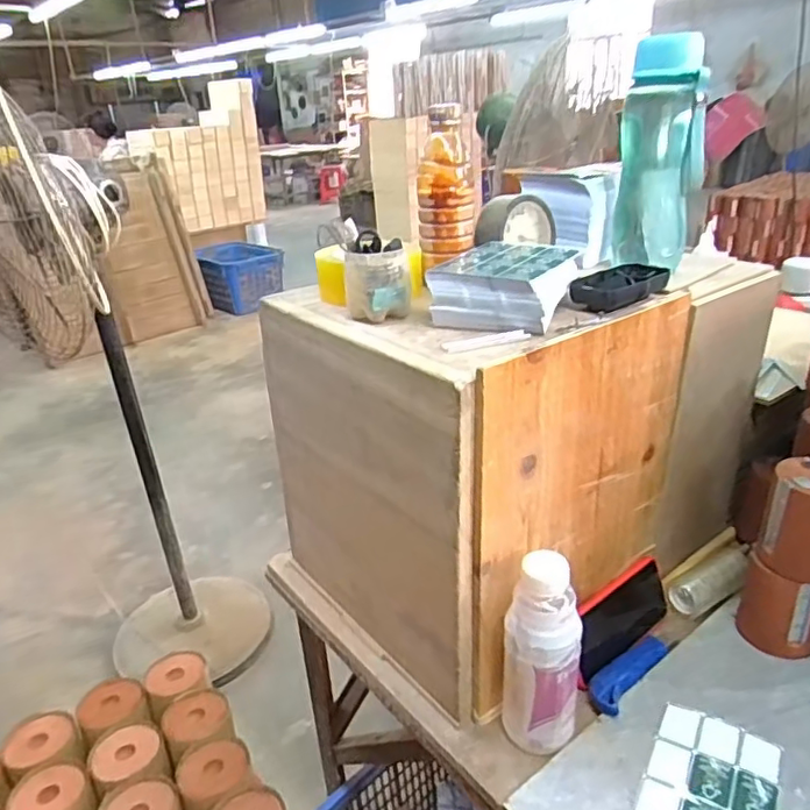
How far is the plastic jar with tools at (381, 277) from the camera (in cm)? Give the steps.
Endpoints: (374, 231), (374, 323)
True span ~ 8.8 cm
Span in the image = 323 - 231 = 92 px
Focal length ~ 650 px
Distance = focal length * true span / span in the image = 650 * 8.8 / 92 = 62.2 cm
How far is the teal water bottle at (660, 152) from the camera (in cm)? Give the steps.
Endpoints: (671, 33), (652, 266)
True span ~ 23.9 cm
Span in the image = sqrt((671 - 652)**2 + (266 - 33)**2) = 234 px
Distance = focal length * true span / span in the image = 650 * 23.9 / 234 = 66.4 cm
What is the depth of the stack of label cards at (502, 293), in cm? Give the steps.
Endpoints: (425, 281), (567, 289)
True span ~ 13.7 cm
Span in the image = sqrt((567 - 425)**2 + (289 - 281)**2) = 142 px
Distance = focal length * true span / span in the image = 650 * 13.7 / 142 = 62.7 cm
